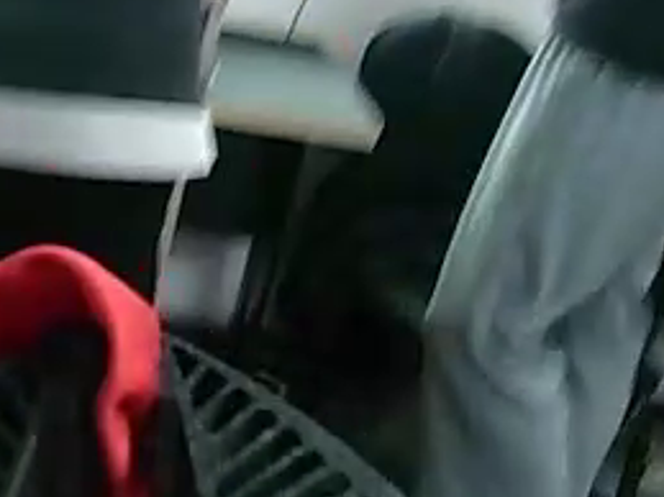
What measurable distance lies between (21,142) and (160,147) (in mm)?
117

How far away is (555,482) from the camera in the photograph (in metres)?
1.476

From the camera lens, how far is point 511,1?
217.1 cm

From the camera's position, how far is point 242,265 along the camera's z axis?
211.7 cm

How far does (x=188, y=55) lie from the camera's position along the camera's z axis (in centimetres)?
96.1

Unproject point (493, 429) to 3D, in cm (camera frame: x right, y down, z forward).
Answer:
(19.0, 21.5, 143.1)

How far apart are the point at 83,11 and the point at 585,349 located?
32.29 inches

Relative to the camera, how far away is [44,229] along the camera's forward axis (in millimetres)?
978

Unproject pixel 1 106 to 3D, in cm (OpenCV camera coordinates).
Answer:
(-26.4, -11.4, 89.8)

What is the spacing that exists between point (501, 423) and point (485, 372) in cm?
7.1

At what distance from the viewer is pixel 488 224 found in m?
1.361

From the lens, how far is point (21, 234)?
0.976 metres

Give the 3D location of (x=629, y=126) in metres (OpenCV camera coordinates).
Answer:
(0.306, -0.128, 1.248)

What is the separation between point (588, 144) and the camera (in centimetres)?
126.9

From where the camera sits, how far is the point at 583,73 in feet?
4.119

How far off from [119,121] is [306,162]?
1095mm
